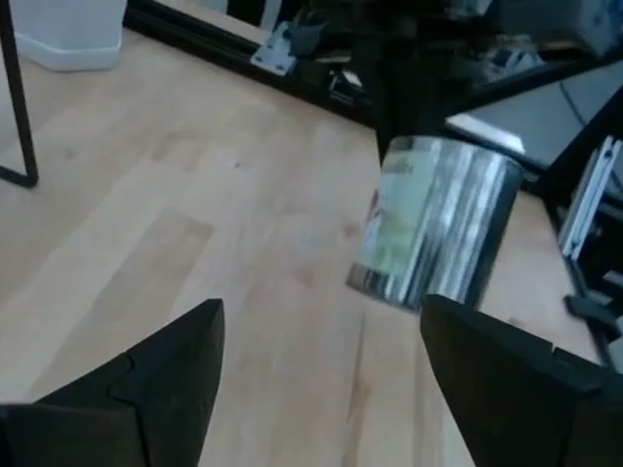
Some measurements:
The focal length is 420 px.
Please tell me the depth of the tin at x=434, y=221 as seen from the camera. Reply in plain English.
The tin at x=434, y=221 is at a depth of 0.217 m.
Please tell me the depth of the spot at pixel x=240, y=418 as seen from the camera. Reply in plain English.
The spot at pixel x=240, y=418 is at a depth of 0.255 m.
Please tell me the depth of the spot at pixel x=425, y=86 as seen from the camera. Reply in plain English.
The spot at pixel x=425, y=86 is at a depth of 0.247 m.
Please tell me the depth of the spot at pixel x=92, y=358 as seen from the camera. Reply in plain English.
The spot at pixel x=92, y=358 is at a depth of 0.247 m.
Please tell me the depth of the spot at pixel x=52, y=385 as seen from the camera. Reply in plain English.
The spot at pixel x=52, y=385 is at a depth of 0.229 m.
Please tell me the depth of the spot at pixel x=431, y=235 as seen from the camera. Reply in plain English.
The spot at pixel x=431, y=235 is at a depth of 0.216 m.
